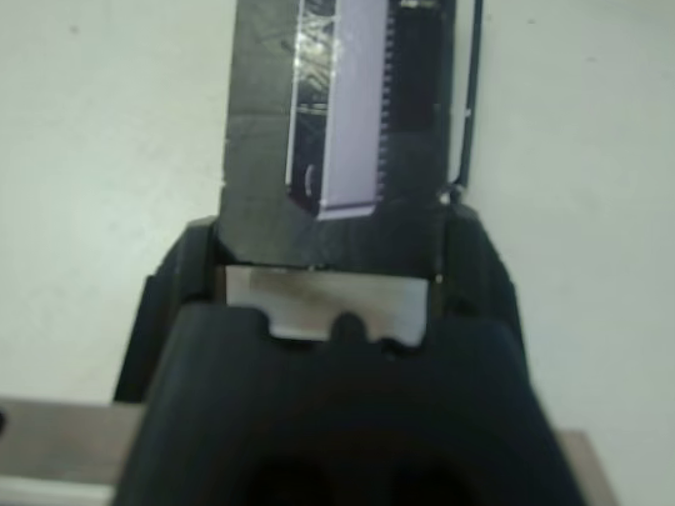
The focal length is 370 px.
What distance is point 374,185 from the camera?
9.1 centimetres

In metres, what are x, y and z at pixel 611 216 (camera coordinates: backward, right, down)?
(-0.140, 0.101, -0.013)

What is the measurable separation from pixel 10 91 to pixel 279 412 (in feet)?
0.553

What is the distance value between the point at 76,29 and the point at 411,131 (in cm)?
15.4

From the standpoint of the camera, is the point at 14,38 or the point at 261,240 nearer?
the point at 261,240

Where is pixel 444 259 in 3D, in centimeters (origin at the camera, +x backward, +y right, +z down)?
(-8.8, 2.5, 0.1)

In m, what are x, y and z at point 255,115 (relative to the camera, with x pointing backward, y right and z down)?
(-0.095, -0.022, -0.036)

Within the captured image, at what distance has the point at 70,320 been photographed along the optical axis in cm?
10.8

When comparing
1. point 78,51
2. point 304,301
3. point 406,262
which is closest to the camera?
point 406,262

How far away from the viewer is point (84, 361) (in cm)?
10.5

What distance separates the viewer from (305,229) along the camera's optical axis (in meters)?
0.091

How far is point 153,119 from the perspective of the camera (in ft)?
0.446

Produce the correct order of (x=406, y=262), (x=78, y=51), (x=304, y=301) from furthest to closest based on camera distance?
(x=78, y=51) > (x=304, y=301) > (x=406, y=262)

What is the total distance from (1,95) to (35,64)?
0.018m

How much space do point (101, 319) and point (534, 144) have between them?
0.167 m

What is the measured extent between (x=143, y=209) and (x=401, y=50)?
95 mm

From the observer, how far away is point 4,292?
10.8 cm

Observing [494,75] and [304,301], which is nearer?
[304,301]

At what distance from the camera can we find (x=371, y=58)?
94 mm

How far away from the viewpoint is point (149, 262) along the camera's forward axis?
0.117 metres

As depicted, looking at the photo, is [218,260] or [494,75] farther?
[494,75]

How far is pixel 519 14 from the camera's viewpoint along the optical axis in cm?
17.6

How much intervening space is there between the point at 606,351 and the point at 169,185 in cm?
15.5
